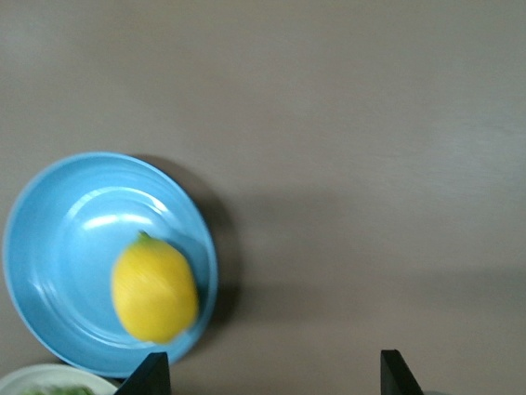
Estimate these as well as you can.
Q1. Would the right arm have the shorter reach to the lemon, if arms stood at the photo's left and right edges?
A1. no

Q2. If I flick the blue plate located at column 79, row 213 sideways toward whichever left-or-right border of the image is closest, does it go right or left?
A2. left

